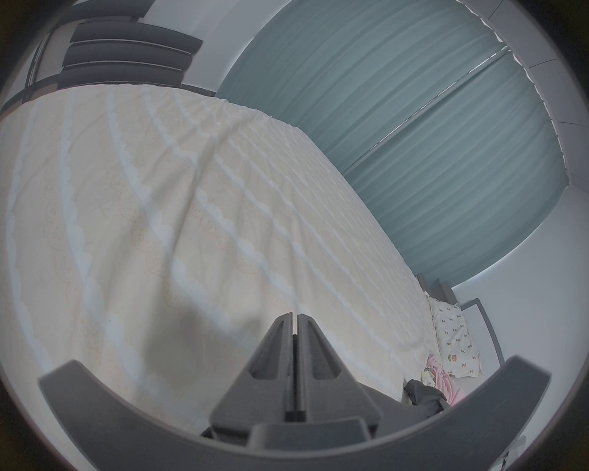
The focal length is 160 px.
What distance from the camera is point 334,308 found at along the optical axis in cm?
23.1

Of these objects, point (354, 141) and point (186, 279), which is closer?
point (186, 279)

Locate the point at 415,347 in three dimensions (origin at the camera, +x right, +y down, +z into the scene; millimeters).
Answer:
(417, 384, 391)

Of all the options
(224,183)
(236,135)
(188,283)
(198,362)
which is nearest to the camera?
(198,362)

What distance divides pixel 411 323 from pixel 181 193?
75.3 centimetres

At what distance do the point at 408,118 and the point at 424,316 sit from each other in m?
1.39

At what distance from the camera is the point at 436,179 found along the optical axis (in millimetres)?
976

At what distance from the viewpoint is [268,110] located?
4.303ft

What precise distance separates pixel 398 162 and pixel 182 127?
4.562 feet

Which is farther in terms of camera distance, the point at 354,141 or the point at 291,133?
the point at 354,141

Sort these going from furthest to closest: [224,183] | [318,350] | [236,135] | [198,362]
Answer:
[236,135], [224,183], [198,362], [318,350]

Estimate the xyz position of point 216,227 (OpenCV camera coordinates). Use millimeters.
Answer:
(-87, -10, 169)

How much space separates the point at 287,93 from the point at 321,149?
2.093 feet

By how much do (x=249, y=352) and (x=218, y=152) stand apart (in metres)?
0.29

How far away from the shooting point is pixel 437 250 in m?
1.19

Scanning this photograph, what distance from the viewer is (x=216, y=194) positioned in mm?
194

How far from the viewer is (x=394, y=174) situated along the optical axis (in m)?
1.11

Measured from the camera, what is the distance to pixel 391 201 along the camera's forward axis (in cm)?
120.9

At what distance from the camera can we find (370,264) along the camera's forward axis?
452 mm

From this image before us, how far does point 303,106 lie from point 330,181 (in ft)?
3.45

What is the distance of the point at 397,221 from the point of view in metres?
1.25

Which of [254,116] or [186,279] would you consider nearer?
[186,279]

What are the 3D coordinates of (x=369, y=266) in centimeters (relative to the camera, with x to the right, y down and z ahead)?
(21.9, 8.8, 43.5)
